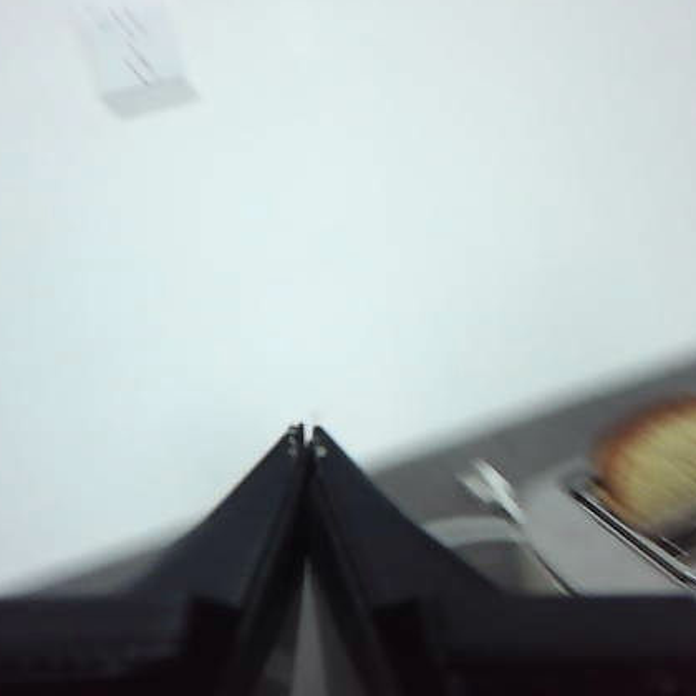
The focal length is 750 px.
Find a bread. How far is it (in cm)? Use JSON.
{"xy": [667, 459], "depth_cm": 48.0}
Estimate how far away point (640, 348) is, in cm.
99.3
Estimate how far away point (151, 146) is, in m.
0.776
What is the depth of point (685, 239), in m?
0.968
